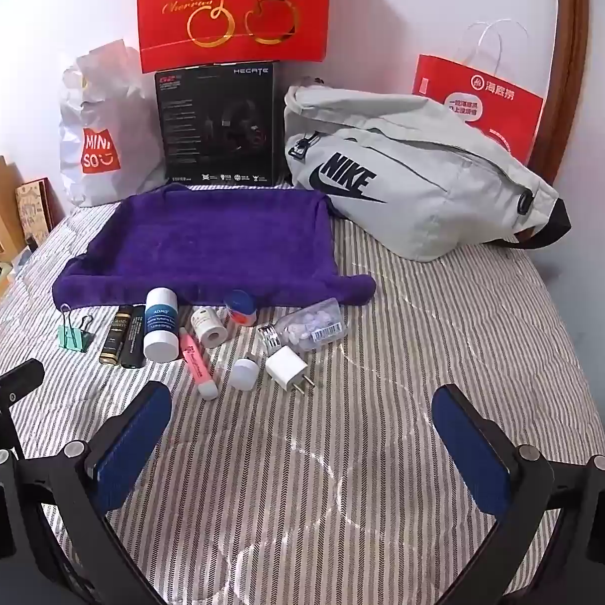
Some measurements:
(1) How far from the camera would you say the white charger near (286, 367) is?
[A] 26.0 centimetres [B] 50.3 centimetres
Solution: A
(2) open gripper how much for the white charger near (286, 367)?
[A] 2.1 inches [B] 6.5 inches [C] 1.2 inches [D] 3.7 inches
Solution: C
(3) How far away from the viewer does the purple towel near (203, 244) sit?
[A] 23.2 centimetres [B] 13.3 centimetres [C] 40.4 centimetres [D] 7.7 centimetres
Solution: C
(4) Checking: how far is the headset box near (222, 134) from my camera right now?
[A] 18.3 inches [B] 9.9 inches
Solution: A
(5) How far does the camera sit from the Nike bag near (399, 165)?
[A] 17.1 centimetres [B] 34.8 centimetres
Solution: B
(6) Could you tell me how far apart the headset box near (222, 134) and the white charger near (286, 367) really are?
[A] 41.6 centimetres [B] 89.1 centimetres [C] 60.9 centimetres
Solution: A
